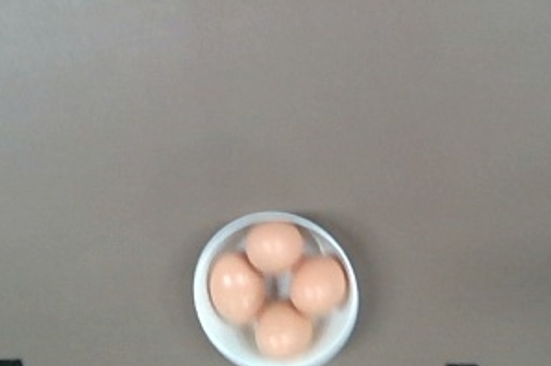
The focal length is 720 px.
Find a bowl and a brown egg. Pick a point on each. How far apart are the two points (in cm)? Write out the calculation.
Bowl: at (232, 339), depth ≈ 52.9 cm
Brown egg: at (285, 333), depth ≈ 51.0 cm
Offset in the image plane ≈ 4.1 cm
Depth offset = 52.9 − 51.0 = 1.9 cm
Distance = √(offset in the image plane² + depth offset²) = √(4.1² + 1.9²) = 4.5 cm
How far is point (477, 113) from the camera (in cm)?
53.4
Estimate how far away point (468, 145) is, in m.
0.54
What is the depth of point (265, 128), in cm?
54.9
